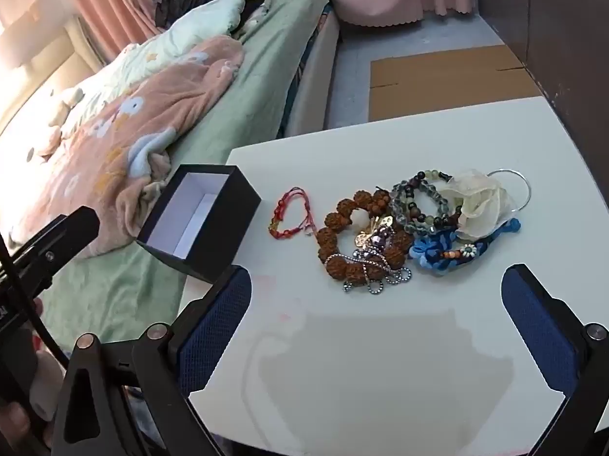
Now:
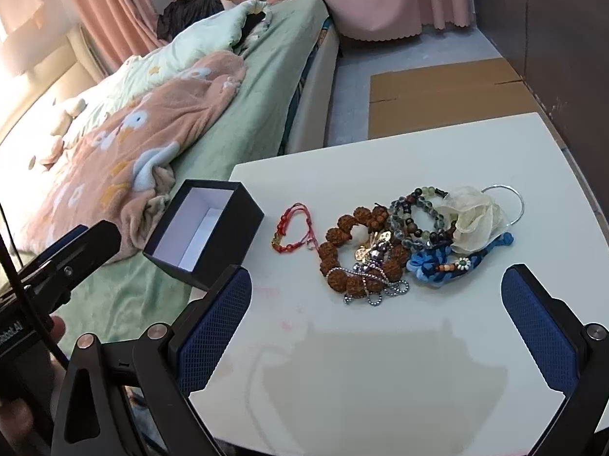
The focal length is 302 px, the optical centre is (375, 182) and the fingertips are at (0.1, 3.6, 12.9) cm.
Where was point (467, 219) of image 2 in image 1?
[473, 204]
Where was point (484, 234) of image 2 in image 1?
[490, 219]
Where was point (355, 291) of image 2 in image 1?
[355, 278]
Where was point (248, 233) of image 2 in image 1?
[244, 219]
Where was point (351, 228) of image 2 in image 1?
[350, 212]
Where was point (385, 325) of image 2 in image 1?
[386, 314]
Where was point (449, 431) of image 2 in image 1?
[452, 426]
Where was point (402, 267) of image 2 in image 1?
[404, 254]
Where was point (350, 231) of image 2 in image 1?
[350, 216]
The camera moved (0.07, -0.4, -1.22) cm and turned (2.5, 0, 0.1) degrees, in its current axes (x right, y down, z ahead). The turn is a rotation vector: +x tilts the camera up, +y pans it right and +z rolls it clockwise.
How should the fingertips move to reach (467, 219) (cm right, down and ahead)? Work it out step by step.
In image 1: (473, 204)
Lens distortion: small
With the camera's turn undone = (473, 204) rotated by (-2.5, 0, -0.1) degrees = (473, 217)
Shift in x = 473 - 467 = 6 px, too small to triangulate
Depth by eye ≈ 24.5 cm
Right of the camera ≈ 7.8 cm
Down from the camera ≈ 3.2 cm
From the fingertips = (right, down, depth) - fingertips = (7.8, 3.2, 24.5) - (0.1, 3.6, 12.9) = (7.7, -0.4, 11.6) cm
Between the fingers? no
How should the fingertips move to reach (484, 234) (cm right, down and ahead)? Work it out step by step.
In image 1: (490, 219)
Lens distortion: small
With the camera's turn undone = (490, 219) rotated by (-2.5, 0, -0.1) degrees = (491, 232)
Shift in x = 491 - 484 = 7 px, too small to triangulate
Depth by eye ≈ 23.3 cm
Right of the camera ≈ 8.9 cm
Down from the camera ≈ 4.3 cm
From the fingertips = (right, down, depth) - fingertips = (8.9, 4.3, 23.3) - (0.1, 3.6, 12.9) = (8.8, 0.7, 10.4) cm
Between the fingers? no
